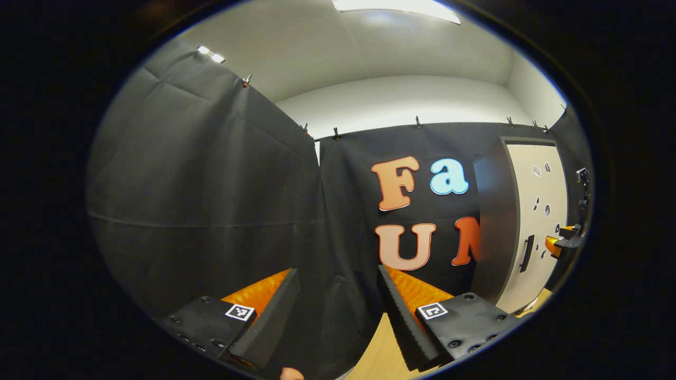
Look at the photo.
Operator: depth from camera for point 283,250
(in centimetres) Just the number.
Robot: 61.8
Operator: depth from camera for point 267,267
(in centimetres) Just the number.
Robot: 51.0
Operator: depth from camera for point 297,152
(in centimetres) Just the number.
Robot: 89.0
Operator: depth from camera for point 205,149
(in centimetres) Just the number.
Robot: 35.4
